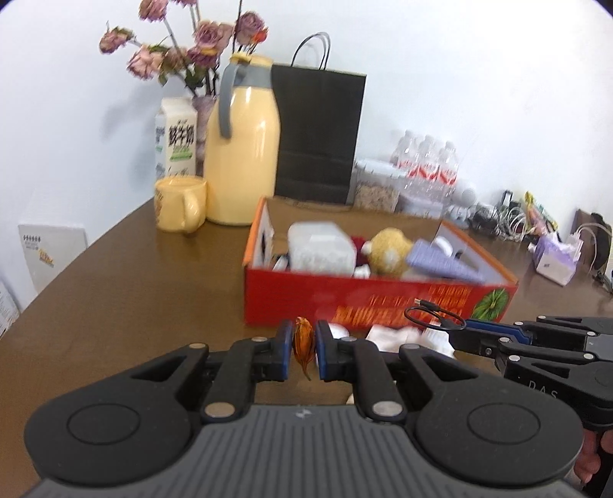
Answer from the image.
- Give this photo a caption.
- A black gripper faces a table with a red-sided box full of items and a yellow pitcher.
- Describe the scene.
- A dark brown table stands against a white wall, with a red-sided box of assorted items near the middle. Behind and beside it are a yellow pitcher, a mug, a carton, flowers, a dark bag and clear bottles. Black gripper parts fill the bottom of the view, and another black mechanical device is at the right.
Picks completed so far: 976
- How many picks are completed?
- 976 picks
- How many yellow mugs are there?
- Just one
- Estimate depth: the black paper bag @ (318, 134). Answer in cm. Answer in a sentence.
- The camera is 58.3 cm from the black paper bag @ (318, 134).
